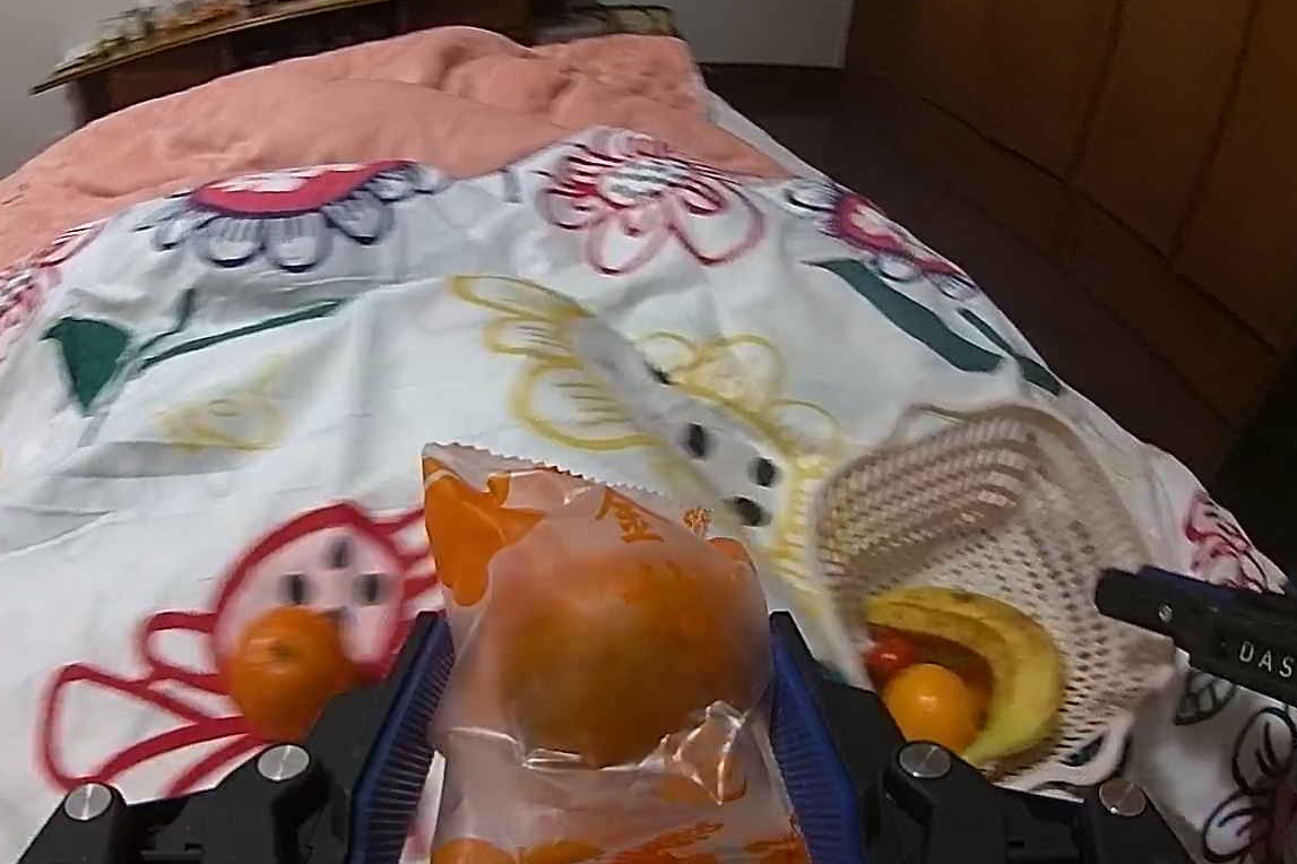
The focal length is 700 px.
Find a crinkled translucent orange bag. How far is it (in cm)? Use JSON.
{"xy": [596, 731], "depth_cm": 9.4}
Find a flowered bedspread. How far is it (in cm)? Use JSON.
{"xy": [169, 430], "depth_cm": 25.4}
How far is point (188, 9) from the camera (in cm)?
186.0
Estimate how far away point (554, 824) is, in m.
0.089
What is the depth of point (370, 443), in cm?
25.7
